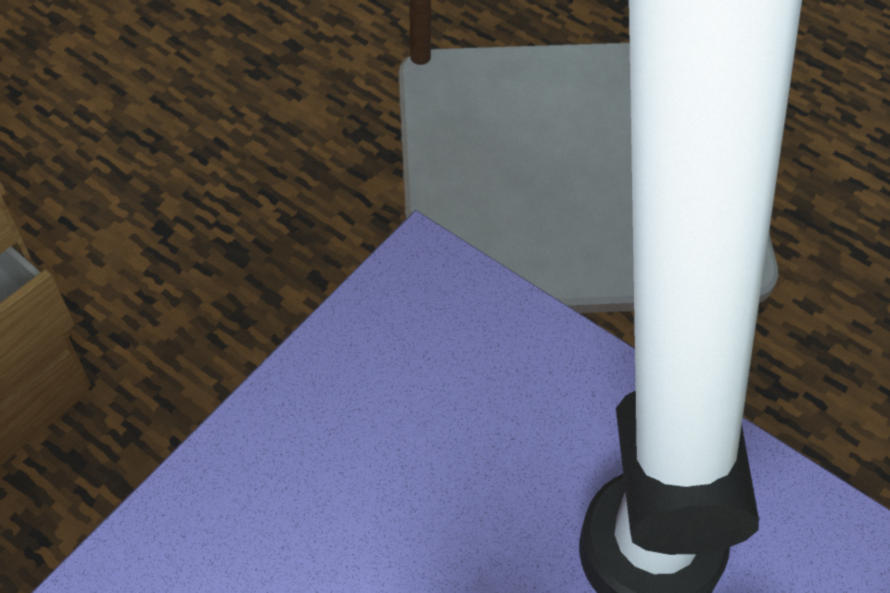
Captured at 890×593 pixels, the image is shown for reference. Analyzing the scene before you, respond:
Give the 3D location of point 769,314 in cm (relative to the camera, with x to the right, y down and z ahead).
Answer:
(52.2, 2.9, 194.6)

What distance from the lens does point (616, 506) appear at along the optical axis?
0.77 metres

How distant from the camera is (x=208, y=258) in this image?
199.2 centimetres

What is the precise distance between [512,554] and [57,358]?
1.12m

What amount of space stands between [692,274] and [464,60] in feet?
3.88

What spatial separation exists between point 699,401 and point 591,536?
22.7 centimetres

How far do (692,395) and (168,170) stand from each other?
1.67 m

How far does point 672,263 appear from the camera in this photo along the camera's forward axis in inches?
18.61

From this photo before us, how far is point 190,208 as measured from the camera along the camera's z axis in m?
2.05

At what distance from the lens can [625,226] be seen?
4.806 ft

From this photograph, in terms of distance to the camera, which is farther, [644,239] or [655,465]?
[655,465]

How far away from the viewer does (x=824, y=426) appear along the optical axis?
6.022 feet

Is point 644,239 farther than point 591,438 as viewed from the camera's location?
No

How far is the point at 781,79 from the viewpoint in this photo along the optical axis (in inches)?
15.54

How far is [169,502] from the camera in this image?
80.9 centimetres

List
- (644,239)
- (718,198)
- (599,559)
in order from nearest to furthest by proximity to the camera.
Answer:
(718,198)
(644,239)
(599,559)

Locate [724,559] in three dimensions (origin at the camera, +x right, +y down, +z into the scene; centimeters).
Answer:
(17.5, 16.5, 75.7)

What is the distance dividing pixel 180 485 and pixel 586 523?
0.897 feet

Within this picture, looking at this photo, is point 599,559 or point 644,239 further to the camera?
point 599,559

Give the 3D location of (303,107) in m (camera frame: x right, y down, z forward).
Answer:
(-0.255, -0.342, 2.177)

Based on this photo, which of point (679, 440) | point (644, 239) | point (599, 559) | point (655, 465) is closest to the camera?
point (644, 239)

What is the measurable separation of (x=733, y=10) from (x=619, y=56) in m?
1.29

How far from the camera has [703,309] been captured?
0.49 metres
